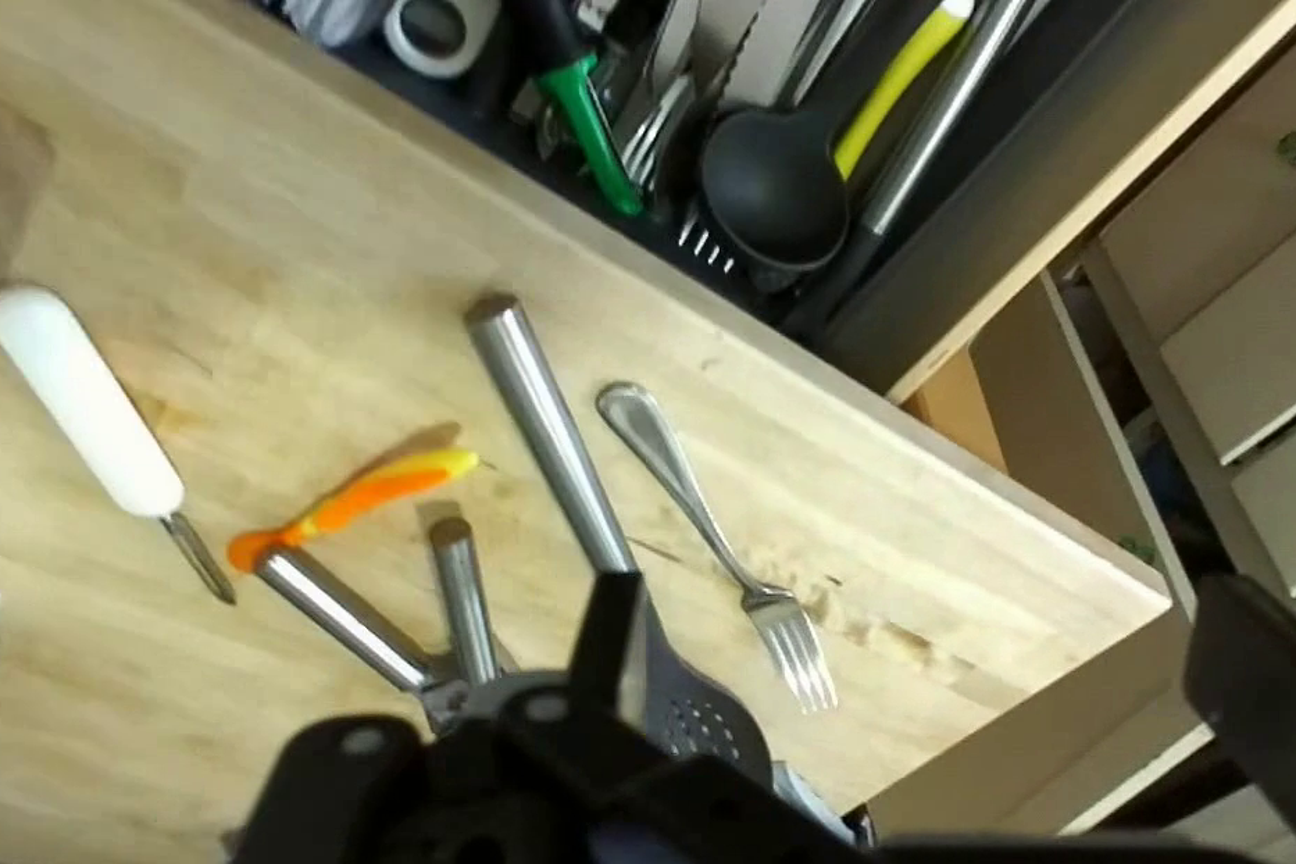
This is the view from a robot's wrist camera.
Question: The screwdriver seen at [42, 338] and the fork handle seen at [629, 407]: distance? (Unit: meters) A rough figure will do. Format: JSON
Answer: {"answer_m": 0.22}

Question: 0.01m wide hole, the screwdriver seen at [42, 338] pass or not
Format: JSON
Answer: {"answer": false}

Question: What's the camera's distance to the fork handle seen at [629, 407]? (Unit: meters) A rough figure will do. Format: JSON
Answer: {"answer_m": 0.42}

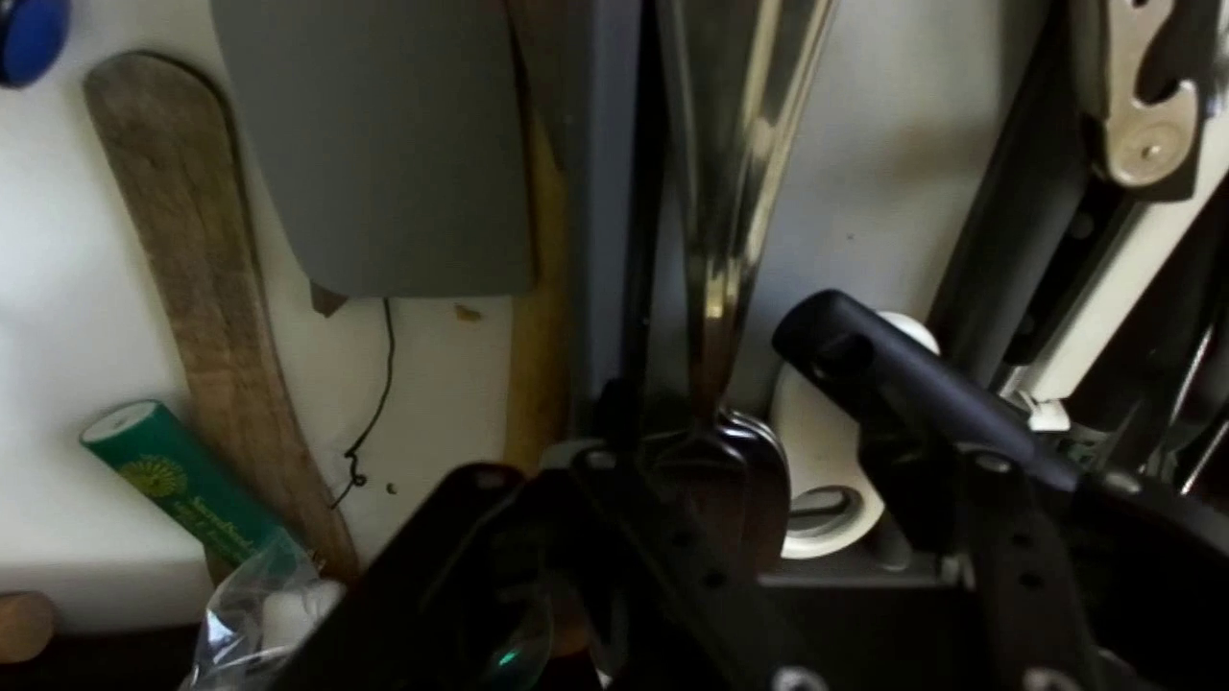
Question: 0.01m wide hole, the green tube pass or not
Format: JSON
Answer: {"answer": false}

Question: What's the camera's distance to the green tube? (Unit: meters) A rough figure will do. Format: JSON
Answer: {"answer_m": 0.18}

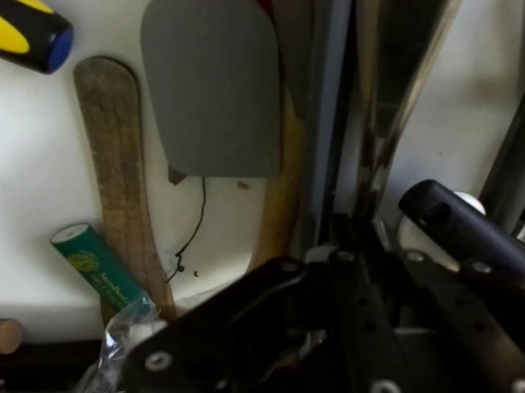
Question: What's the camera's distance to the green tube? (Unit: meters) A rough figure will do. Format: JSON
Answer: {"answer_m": 0.21}

